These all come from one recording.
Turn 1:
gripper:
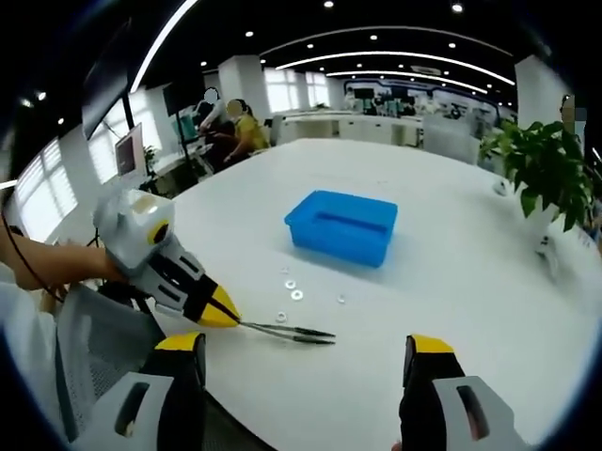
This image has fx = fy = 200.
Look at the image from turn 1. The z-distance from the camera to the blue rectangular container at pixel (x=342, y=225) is 37 cm.
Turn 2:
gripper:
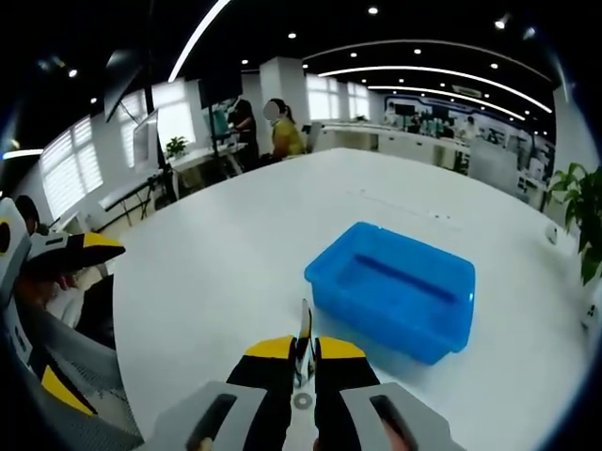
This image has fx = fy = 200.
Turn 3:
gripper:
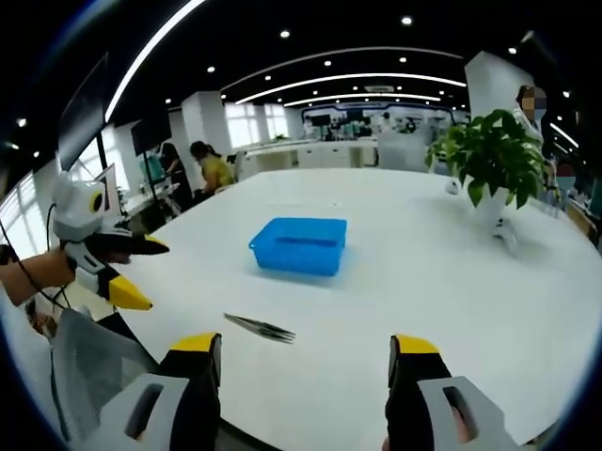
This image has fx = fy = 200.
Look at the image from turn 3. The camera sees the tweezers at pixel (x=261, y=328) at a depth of 26 cm.
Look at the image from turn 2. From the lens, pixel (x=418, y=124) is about 376 cm away.
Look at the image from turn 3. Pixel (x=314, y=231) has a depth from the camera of 43 cm.
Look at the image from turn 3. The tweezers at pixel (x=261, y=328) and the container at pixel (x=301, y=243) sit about 22 cm from each other.
